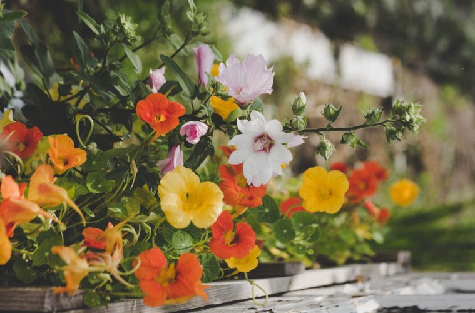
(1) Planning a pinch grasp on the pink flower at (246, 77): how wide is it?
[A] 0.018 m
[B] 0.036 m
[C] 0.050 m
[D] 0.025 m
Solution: [C]
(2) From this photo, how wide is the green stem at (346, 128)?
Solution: 0.003 m
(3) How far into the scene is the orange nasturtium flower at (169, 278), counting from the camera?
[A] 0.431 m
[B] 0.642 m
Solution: [B]
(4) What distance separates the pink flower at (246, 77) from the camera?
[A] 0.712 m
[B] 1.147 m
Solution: [A]
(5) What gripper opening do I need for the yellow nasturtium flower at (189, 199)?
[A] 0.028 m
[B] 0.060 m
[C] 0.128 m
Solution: [B]
